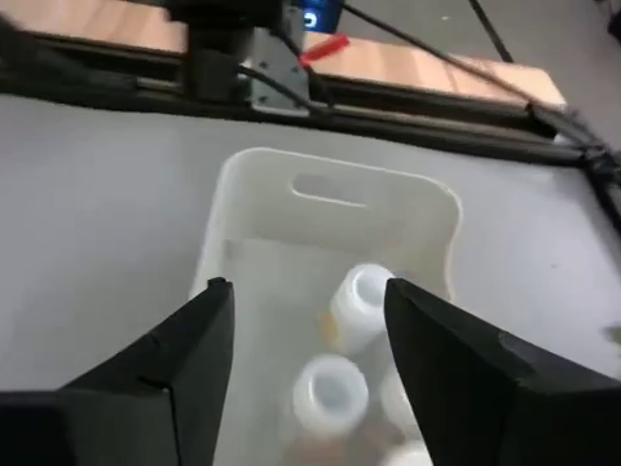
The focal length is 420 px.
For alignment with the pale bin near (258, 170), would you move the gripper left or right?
left

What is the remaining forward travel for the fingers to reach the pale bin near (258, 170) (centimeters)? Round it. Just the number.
15

